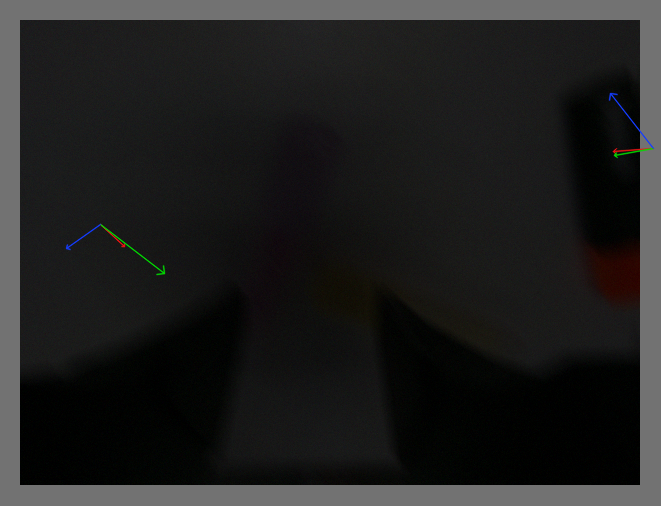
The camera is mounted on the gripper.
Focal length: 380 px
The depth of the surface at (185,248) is eighteen centimetres.
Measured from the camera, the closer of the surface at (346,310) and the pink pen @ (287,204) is the pink pen @ (287,204).
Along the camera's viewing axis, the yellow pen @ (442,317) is nineteen centimetres out.
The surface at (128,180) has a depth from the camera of sixteen centimetres.
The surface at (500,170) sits seventeen centimetres from the camera.
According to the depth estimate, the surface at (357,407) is twenty-three centimetres from the camera.
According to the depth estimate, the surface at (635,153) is fifteen centimetres from the camera.
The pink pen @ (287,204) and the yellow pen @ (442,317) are ten centimetres apart.
